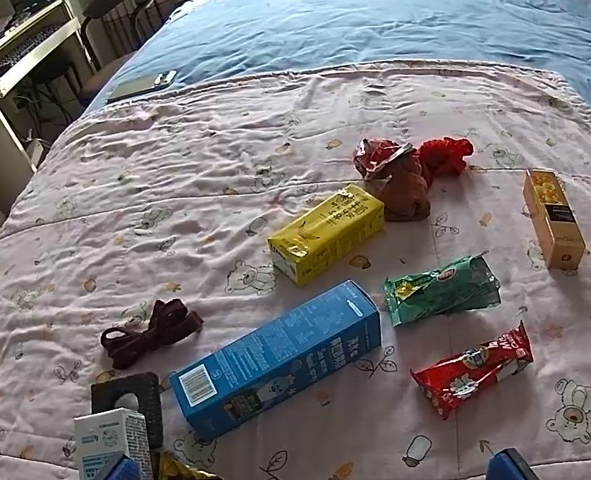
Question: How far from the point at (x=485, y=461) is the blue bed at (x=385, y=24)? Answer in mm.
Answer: Roughly 993mm

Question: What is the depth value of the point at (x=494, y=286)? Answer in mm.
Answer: Roughly 364mm

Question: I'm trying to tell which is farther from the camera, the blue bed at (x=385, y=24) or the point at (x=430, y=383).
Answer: The blue bed at (x=385, y=24)

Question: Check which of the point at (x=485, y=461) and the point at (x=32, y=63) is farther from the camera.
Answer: The point at (x=32, y=63)

